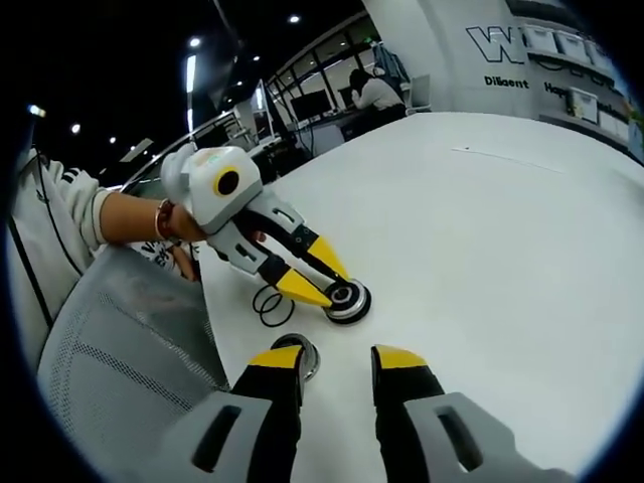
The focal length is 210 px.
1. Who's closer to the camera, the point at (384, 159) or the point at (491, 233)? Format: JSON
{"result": "point at (491, 233)"}
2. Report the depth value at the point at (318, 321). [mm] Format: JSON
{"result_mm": 194}
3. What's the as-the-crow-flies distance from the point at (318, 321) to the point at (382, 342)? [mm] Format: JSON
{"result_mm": 67}
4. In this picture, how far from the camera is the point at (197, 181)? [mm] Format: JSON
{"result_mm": 139}
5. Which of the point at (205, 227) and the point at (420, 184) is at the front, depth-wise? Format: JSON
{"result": "point at (205, 227)"}
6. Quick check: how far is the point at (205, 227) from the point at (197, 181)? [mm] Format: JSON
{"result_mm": 47}
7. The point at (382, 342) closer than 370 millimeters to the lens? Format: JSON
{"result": true}
